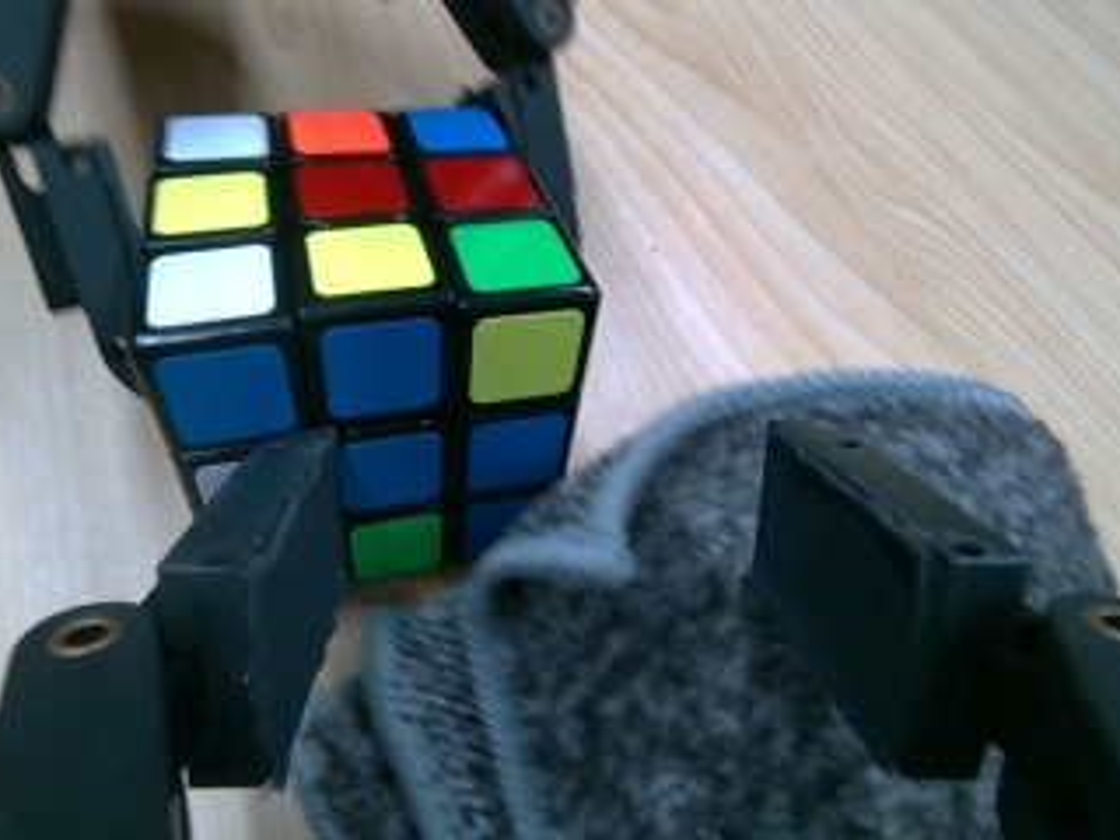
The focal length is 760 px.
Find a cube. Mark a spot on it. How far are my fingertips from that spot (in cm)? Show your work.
Where the fingertips would meet: pixel (545, 463), depth ~ 11.2 cm
Cube: pixel (376, 299), depth ~ 8.0 cm
Ahead = object depth - fingertip depth = 8.0 - 11.2 = -3.2 cm
Right of the fingertips ~ -2.0 cm
Down from the fingertips ~ -1.9 cm
Straight-line distance = sqrt(ahead**2 + right**2 + down**2) = sqrt((-3.2)**2 + (-2.0)**2 + (-1.9)**2) = 4.2 cm
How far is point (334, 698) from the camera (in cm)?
12.8
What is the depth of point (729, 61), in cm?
24.4
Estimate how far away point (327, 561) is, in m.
0.084
